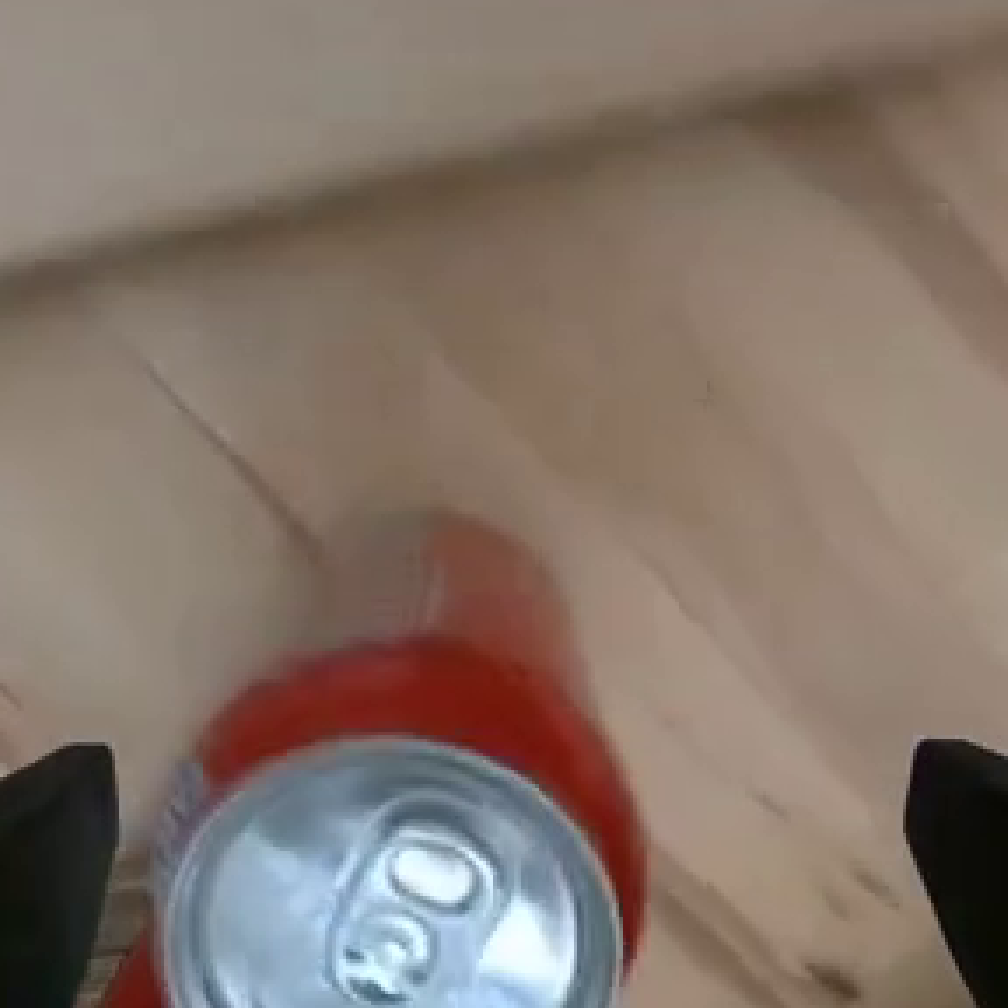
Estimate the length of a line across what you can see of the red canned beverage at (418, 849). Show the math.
Physical size ~ 5.6 cm
Opposite edges: (219, 717), (618, 982)
Size in pixels = sqrt((618 - 219)**2 + (982 - 717)**2) = 479 px
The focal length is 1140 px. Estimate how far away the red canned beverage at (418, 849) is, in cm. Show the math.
Depth = focal length * physical size / size in pixels = 1140 * 5.6 / 479 = 13.3 cm
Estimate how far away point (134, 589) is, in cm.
24.8
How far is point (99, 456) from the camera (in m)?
0.242
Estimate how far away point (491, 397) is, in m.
0.235
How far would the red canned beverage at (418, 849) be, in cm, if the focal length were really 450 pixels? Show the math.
Depth = focal length * physical size / size in pixels = 450 * 5.6 / 479 = 5.3 cm
